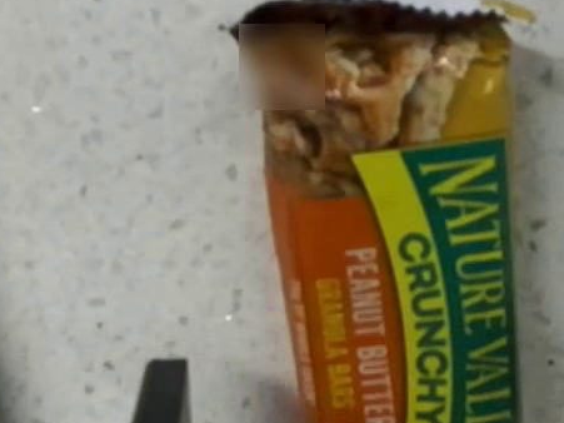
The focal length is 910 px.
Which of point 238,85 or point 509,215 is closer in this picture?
point 509,215

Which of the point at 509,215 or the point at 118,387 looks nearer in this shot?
the point at 509,215

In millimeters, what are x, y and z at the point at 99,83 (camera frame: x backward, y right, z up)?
(-173, -34, 24)

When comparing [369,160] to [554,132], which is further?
[554,132]

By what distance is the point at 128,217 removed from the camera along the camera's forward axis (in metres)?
0.179

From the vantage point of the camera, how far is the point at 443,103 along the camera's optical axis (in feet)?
0.491

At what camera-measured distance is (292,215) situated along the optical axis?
15.6 cm

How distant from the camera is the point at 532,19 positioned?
167 millimetres

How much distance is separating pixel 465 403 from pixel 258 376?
46 millimetres

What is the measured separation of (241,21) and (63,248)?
0.193ft

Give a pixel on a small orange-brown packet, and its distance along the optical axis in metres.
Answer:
(402, 339), 0.159 metres

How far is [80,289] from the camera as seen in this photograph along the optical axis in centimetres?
18.2

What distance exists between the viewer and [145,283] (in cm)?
18.2

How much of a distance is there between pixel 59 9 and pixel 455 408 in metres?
0.102

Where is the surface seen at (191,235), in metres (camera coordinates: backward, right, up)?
(-0.180, -0.018, -0.005)

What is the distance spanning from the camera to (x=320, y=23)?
150mm

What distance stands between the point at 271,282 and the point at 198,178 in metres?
0.026

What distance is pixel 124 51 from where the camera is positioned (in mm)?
172
